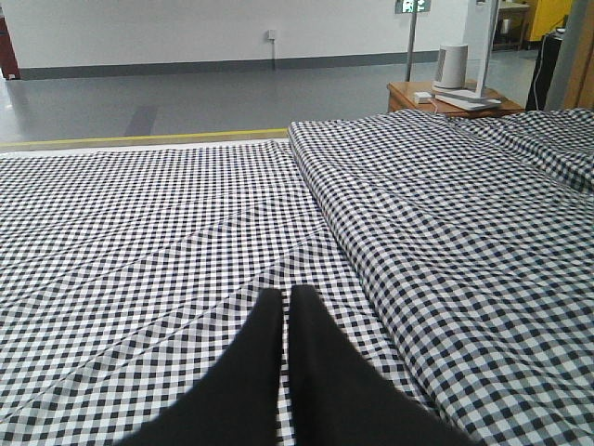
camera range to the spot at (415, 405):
0.07 m
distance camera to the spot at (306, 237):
0.98 m
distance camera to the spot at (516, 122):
1.48 m
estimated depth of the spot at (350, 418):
0.06 m
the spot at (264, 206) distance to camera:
1.10 m
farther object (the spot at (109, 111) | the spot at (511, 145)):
the spot at (109, 111)
